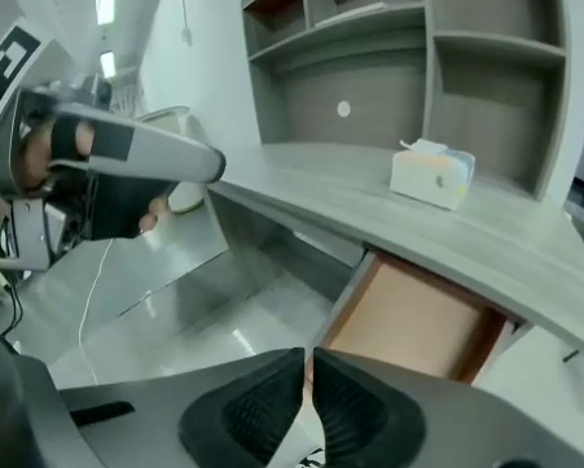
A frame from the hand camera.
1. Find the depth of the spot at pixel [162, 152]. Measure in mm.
approximately 90 millimeters
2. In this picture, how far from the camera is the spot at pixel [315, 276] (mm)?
approximately 829 millimeters
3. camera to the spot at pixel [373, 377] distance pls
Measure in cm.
approximately 6.4 centimeters
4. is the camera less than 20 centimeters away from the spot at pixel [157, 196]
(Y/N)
Y
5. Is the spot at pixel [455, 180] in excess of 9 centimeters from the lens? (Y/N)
Y
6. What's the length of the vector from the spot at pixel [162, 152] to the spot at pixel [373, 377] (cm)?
approximately 14.5 centimeters
